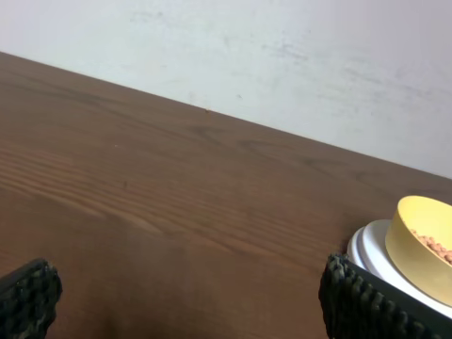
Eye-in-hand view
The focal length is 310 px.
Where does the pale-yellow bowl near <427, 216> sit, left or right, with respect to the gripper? right
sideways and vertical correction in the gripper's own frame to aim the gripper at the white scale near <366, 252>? 18.1 cm to the right, then 14.3 cm down
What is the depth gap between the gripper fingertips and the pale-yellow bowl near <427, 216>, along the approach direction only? 21.0 cm
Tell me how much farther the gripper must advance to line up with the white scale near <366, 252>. 17.4 cm
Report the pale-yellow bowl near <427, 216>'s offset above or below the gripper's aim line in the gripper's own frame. 12.2 cm down
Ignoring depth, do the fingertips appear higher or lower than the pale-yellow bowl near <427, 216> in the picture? lower
